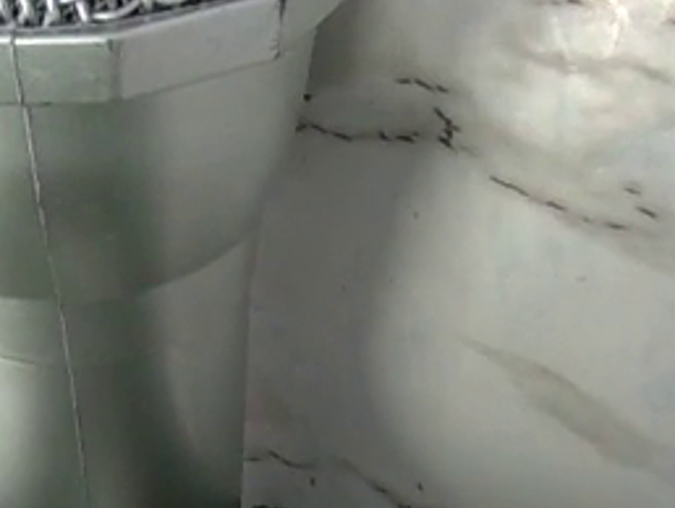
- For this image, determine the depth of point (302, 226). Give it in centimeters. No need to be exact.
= 12
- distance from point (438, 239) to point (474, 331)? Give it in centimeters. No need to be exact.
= 1
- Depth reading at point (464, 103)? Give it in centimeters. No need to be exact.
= 10
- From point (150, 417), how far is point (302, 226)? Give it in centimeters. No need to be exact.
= 3
